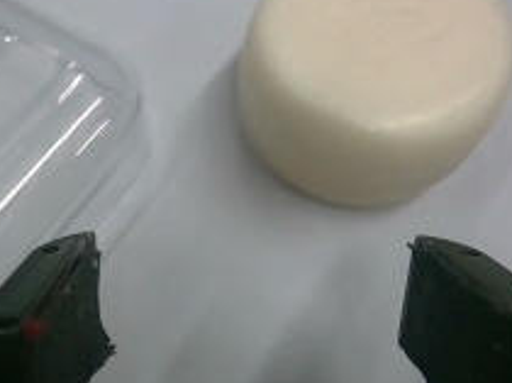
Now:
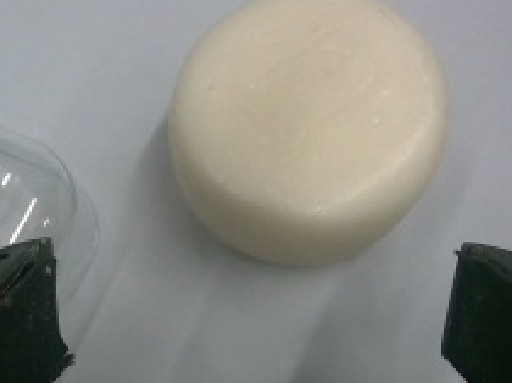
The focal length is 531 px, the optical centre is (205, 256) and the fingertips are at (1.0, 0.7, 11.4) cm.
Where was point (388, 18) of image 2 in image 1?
out of view
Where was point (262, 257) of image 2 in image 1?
[307, 188]
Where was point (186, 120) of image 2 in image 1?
[267, 29]
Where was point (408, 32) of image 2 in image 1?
out of view
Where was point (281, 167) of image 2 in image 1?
[352, 82]
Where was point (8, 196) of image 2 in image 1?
[74, 95]
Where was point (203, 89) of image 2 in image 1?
[287, 6]
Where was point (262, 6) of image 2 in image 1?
out of view
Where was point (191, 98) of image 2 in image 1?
[274, 13]
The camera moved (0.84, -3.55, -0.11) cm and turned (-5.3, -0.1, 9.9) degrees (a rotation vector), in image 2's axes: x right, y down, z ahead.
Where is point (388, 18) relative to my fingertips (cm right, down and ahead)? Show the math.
In image 1: out of view, so can't triangulate
Estimated depth ≈ 12.3 cm
Right of the camera = (x - centre x) × depth / focal length = (388 - 205) × 12.3 / 531 = 4.2 cm
Down from the camera = (y - centre y) × depth / focal length = (18 - 256) × 12.3 / 531 = -5.5 cm
From the fingertips = (right, down, depth) - fingertips = (4.2, -5.5, 12.3) - (1.0, 0.7, 11.4) = (3.2, -6.2, 0.9) cm
Would closing now pinch that exact spot? no
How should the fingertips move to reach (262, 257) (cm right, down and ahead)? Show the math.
In image 1: (307, 188)
Lens distortion: small
With the camera's turn undone = (307, 188) rotated by (5.3, 0.1, -9.9) degrees = (292, 120)
Disparity in y = 120 - 257 = -137 px
Pixels from centre = 120 - 256 = -136 px
Depth = (focal length × move down - pixels from centre × move ahead) / disparity = (531 × (-3.55) - (-136) × (-0.11)) / (-137) = (-1885.05 - 14.96) / (-137) = -1900.01 / (-137) = 13.9 cm
Right of the camera = (x - centre x) × depth / focal length = (262 - 205) × 13.9 / 531 = 1.5 cm
Down from the camera = (y - centre y) × depth / focal length = (257 - 256) × 13.9 / 531 = 0.0 cm
From the fingertips = (right, down, depth) - fingertips = (1.5, 0.0, 13.9) - (1.0, 0.7, 11.4) = (0.5, -0.7, 2.5) cm
Would closing now pinch that exact spot? no
